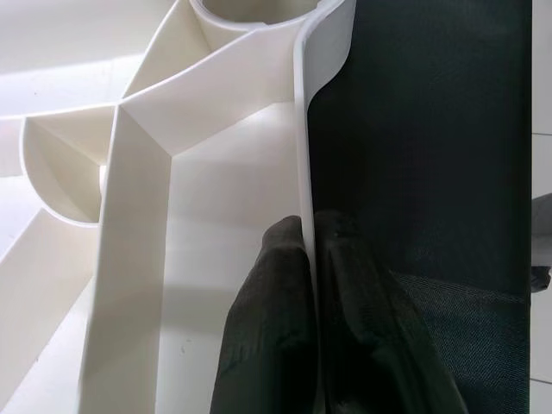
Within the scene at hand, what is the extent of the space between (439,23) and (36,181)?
139 millimetres

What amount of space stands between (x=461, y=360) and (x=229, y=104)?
10.7 centimetres

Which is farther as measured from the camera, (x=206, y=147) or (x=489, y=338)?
(x=206, y=147)

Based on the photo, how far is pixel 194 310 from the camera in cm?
11.5

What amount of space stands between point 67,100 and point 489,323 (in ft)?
0.627

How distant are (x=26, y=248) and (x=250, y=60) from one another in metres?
0.092

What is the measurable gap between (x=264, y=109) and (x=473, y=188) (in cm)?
7.6

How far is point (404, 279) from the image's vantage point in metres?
0.101

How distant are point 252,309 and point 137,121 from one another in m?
0.084

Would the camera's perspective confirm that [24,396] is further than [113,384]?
Yes

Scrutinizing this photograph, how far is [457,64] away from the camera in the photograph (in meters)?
0.111

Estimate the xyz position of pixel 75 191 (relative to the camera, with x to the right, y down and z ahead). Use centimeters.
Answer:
(-7.4, -0.6, 12.6)

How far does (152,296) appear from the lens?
0.368 ft

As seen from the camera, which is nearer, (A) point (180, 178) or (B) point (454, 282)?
(B) point (454, 282)

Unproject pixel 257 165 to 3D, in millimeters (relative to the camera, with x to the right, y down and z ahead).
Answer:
(-8, -15, 127)

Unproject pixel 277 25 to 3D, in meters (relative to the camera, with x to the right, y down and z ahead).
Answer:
(-0.001, -0.050, 0.097)

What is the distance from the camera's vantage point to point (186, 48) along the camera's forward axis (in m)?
0.128

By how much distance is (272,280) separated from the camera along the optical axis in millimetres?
62

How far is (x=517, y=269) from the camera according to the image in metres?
0.086

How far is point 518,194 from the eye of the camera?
94 mm

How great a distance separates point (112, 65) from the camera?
0.538 feet
